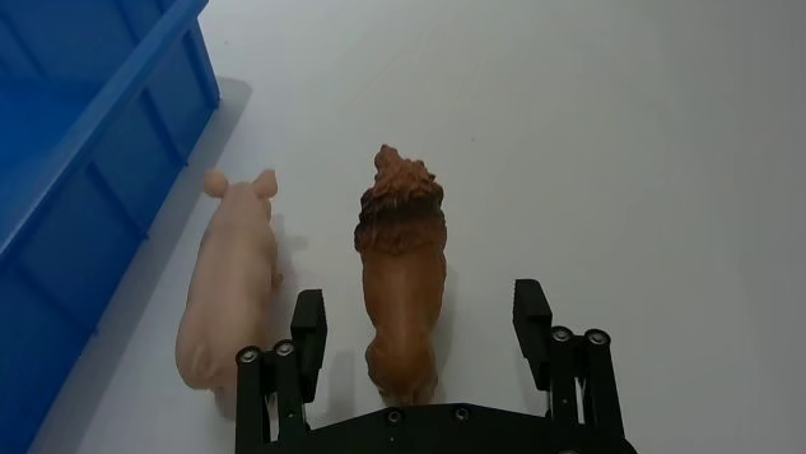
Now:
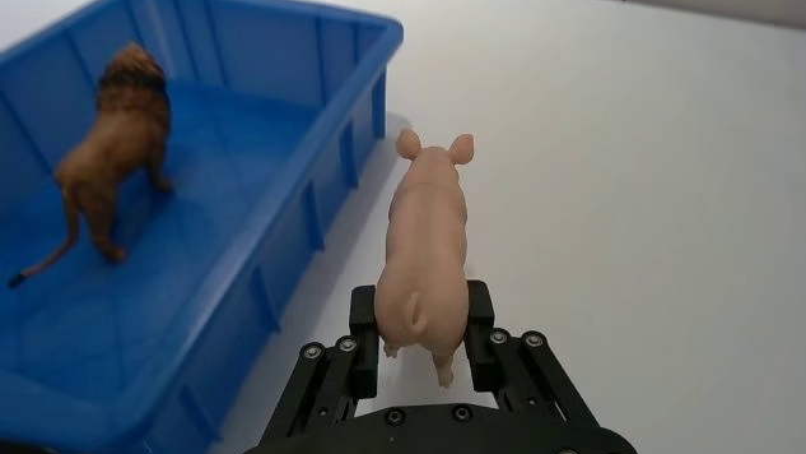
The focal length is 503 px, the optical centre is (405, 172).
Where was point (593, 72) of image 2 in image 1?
[445, 6]
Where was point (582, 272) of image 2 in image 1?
hidden
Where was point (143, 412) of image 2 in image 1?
out of view
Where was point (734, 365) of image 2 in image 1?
[562, 286]
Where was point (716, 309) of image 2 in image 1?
[549, 233]
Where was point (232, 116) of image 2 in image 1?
[48, 106]
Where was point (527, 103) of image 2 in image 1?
[375, 49]
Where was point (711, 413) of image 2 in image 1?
hidden
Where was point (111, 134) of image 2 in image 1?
out of view
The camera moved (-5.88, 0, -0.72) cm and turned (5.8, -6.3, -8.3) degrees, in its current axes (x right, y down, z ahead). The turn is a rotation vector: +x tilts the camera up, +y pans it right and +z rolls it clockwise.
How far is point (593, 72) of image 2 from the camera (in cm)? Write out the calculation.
Match in image 1: (445, 6)
Lens distortion: small
Corrected for the turn = (445, 6) rotated by (-5.8, 6.3, 8.3) degrees = (519, 70)
Parallax in x = 519 - 593 = -74 px
Pixels from centre = 519 - 405 = 114 px
Depth = (focal length · move right - pixels from centre · move ahead) / parallax = (503 · (-5.88) - 114 · (-0.72)) / (-74) = (-2957.64 - (-82.08)) / (-74) = -2875.56 / (-74) = 38.9 cm
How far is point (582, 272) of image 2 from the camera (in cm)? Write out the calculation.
Match in image 1: hidden, so can't triangulate
Depth ≈ 25.0 cm
